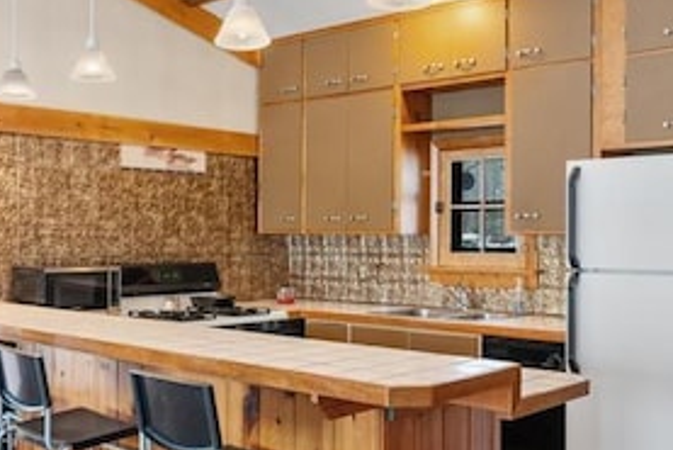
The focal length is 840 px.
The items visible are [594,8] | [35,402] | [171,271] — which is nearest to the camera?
[35,402]

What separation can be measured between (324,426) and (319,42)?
126 inches

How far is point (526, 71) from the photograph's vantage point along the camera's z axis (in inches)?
166

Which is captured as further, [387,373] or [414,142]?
[414,142]

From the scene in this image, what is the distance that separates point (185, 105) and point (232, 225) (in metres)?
0.81

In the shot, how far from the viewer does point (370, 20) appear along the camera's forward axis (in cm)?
486

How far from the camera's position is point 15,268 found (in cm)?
404

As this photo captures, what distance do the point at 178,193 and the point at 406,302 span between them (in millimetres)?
1511

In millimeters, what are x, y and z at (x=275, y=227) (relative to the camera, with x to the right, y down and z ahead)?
(-391, 17, 5271)

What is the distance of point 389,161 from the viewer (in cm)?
478

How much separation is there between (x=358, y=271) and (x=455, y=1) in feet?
5.77

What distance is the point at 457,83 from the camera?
183 inches

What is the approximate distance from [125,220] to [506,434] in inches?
89.5

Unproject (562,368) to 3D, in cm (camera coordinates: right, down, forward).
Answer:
(96, 62, 370)

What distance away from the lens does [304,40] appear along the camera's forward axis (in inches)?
204

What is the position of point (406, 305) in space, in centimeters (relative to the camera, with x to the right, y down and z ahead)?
(41, 48, 508)

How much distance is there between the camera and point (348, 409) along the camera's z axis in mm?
2106

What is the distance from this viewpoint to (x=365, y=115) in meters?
4.89

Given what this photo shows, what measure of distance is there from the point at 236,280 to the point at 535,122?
2.12m

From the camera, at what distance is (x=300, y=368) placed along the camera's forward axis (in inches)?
80.4

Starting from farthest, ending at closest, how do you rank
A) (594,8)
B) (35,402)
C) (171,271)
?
(171,271)
(594,8)
(35,402)

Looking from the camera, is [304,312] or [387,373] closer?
[387,373]

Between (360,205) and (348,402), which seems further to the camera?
(360,205)
